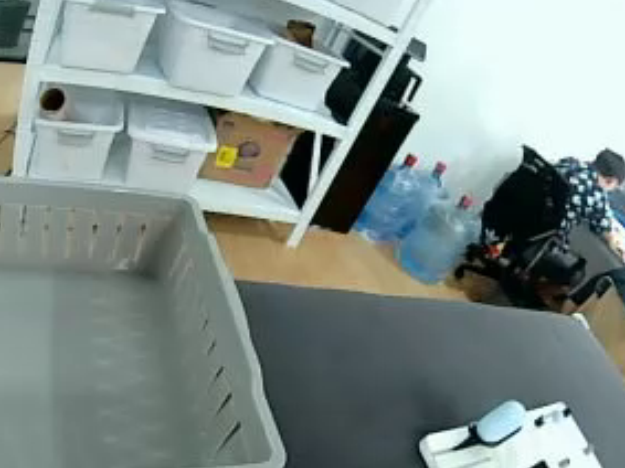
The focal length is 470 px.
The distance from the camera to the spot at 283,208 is 196.1 cm.
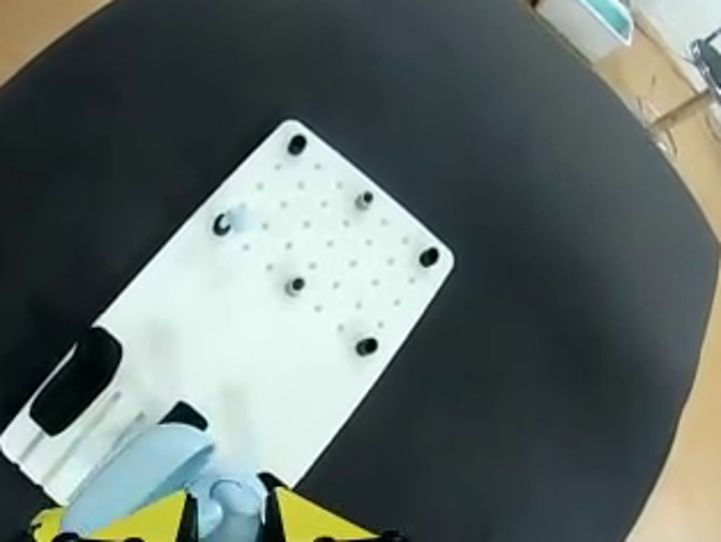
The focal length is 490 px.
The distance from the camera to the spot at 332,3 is 39.9 cm.
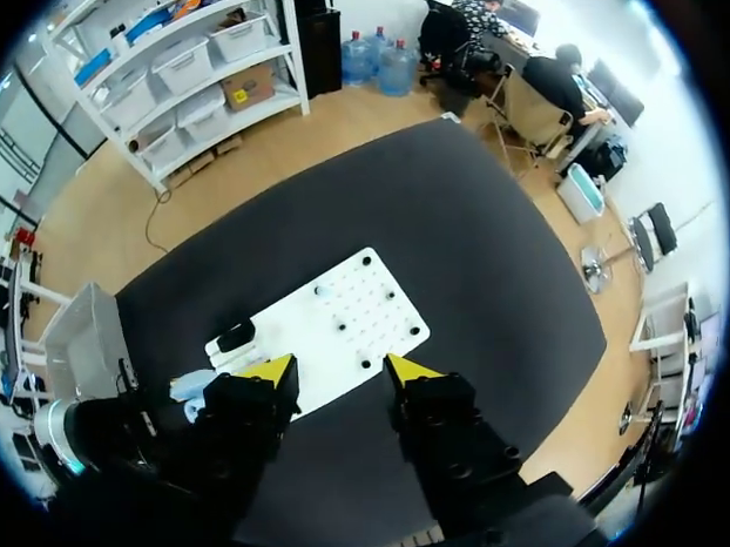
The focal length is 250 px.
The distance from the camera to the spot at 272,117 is 142.4 cm.
